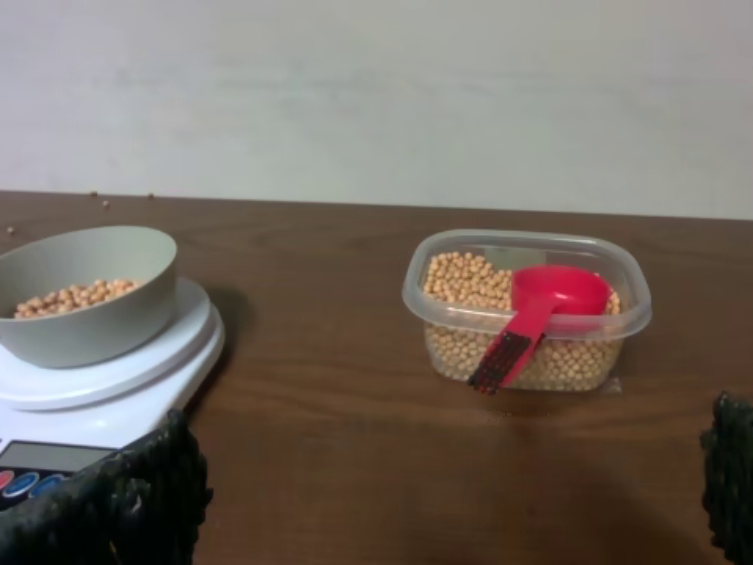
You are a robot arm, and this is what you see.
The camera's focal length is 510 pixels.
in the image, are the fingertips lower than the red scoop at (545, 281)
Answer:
yes
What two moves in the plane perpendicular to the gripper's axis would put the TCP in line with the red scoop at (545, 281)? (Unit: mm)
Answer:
70 millimeters to the right and 81 millimeters down
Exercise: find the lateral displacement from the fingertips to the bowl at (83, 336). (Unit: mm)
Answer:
207 millimeters to the left
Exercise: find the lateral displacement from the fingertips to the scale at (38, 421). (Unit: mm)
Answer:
235 millimeters to the left
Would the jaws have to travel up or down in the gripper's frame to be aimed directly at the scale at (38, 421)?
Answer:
down
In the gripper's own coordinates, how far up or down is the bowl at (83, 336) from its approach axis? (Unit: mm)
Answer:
78 millimeters down
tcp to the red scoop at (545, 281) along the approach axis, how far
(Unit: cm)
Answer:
25.8 centimeters
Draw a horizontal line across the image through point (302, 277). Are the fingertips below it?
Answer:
yes
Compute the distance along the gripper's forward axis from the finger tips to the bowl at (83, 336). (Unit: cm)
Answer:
17.5 centimeters
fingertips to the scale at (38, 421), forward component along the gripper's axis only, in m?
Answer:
0.157 meters
